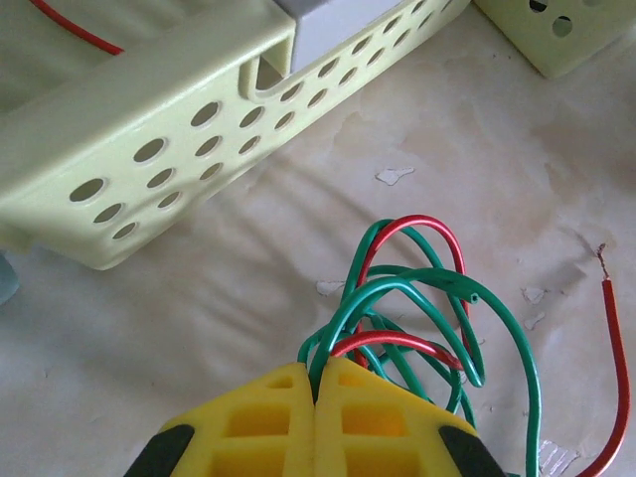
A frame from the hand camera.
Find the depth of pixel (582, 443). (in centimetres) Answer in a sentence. Its depth is about 13.6 centimetres.
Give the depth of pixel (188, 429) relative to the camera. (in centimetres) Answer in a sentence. It's 6.3 centimetres away.
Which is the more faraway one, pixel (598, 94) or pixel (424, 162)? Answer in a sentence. Pixel (598, 94) is deeper.
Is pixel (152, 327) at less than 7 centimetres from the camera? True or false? False
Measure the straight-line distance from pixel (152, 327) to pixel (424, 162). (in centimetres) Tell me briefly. Around 11.9 centimetres.
